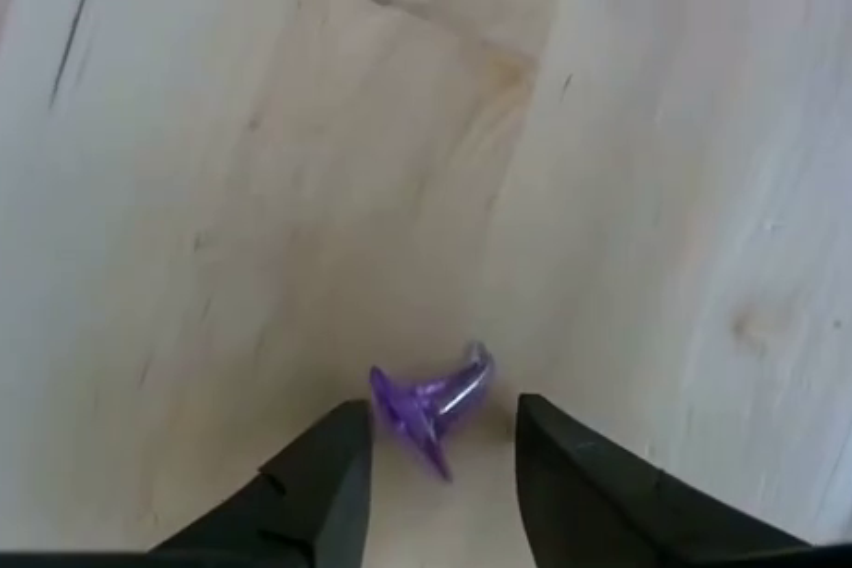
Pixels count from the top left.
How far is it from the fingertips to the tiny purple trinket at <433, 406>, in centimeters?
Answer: Around 0.7cm to the tiny purple trinket at <433, 406>.
